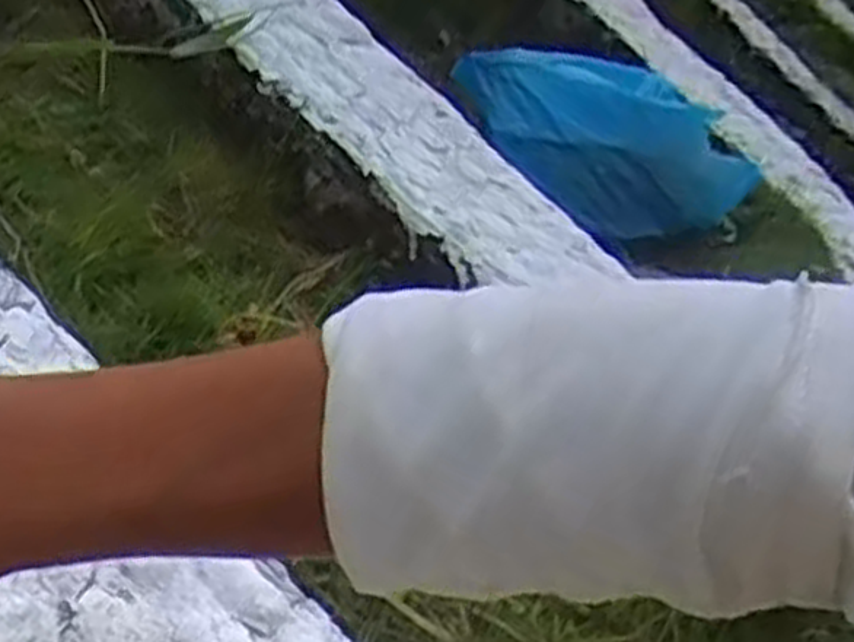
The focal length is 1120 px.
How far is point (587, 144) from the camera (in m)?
1.02
